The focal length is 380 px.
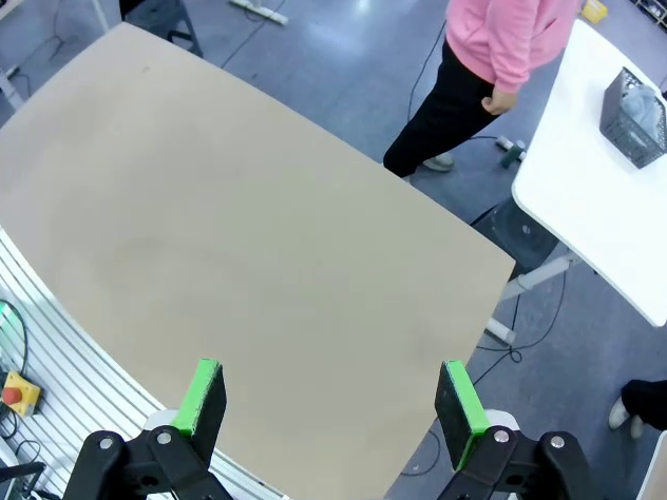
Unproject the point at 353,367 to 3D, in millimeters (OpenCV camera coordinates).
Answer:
(32, 194, 610)

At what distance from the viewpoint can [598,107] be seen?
3.142ft

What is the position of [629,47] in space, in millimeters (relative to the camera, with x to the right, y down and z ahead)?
(2798, -1938, 2443)

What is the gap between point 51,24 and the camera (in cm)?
61.7

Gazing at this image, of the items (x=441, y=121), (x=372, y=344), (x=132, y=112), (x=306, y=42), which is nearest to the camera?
(x=372, y=344)

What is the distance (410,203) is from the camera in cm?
73.1

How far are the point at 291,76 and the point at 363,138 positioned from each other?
560 mm

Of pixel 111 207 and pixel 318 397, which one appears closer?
pixel 318 397

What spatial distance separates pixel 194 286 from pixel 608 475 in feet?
7.157

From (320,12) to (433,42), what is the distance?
77.3 cm

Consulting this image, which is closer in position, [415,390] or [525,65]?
[415,390]

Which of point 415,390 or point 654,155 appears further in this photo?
point 654,155

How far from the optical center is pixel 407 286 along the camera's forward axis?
671mm

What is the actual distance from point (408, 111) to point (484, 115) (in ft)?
3.143

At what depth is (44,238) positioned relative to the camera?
1.996 feet

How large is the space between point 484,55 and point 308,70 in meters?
1.348

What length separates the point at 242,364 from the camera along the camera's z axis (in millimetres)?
589

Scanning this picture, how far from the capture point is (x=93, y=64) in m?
0.769

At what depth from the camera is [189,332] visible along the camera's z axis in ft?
1.951

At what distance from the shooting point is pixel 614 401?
1525 mm

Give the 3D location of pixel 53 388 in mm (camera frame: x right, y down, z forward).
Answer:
(-612, 298, 633)

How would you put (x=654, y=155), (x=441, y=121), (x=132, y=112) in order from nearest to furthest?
(x=132, y=112), (x=654, y=155), (x=441, y=121)

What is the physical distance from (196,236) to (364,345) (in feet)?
1.144
